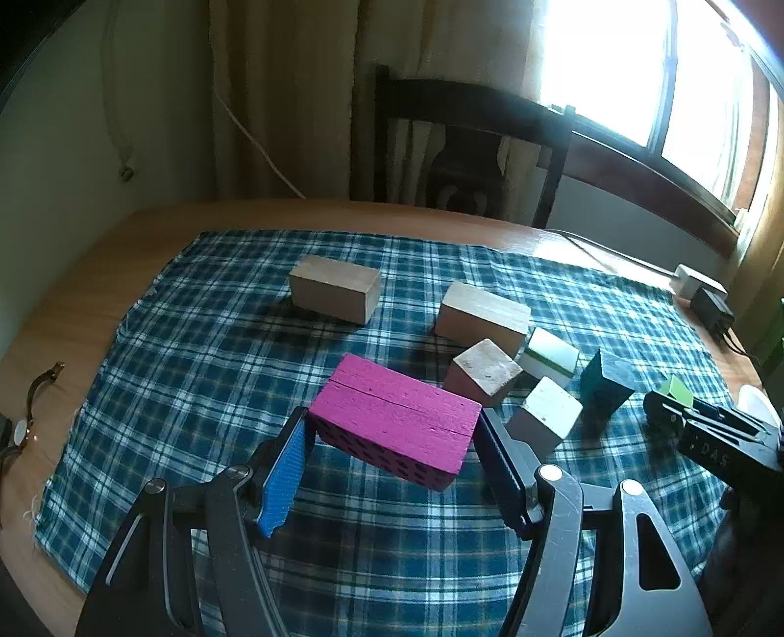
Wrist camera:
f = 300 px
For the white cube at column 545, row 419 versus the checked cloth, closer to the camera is the white cube.
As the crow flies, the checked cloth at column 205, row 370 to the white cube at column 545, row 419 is 20cm.
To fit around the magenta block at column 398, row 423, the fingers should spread 4cm.
